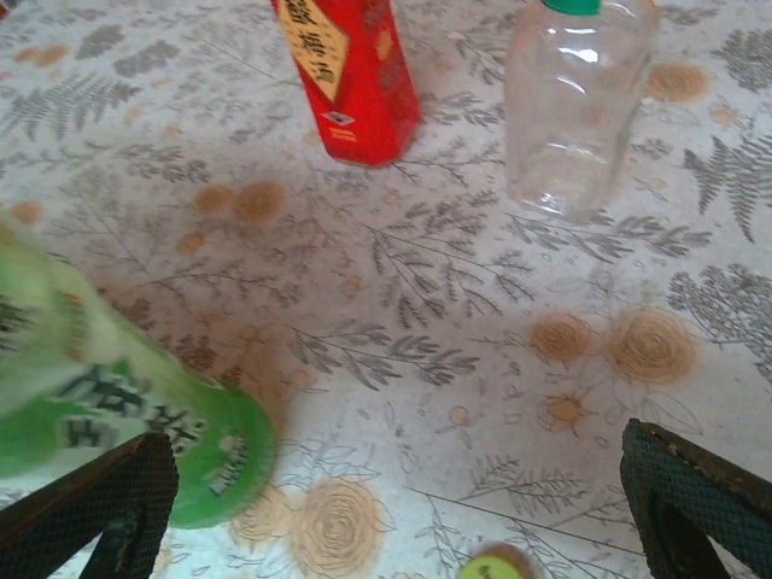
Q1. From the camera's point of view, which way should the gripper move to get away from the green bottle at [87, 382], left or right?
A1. Right

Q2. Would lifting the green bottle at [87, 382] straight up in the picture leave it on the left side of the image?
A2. Yes

